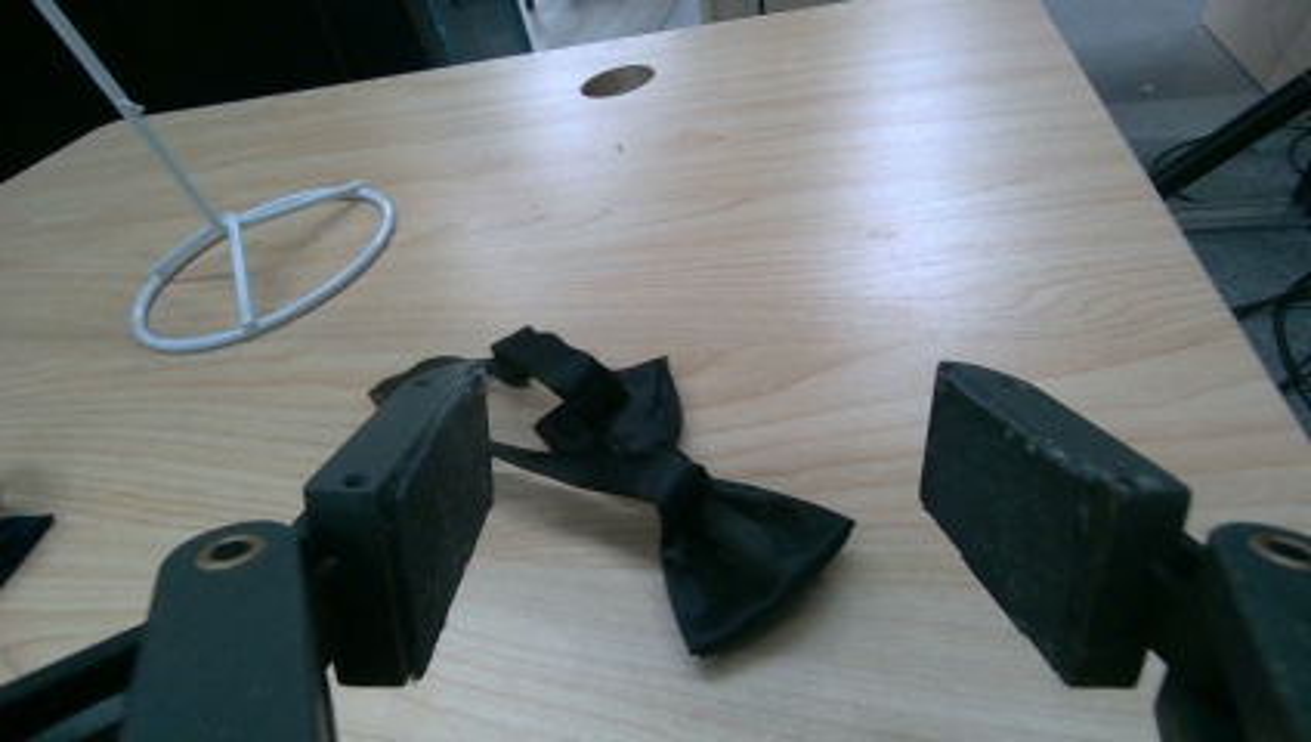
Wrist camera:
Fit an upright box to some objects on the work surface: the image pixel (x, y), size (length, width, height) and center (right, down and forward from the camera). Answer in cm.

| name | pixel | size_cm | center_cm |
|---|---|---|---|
| black bow tie | [731, 554] | [11.9, 5.5, 3.0] | [-0.9, 2.1, 18.9] |

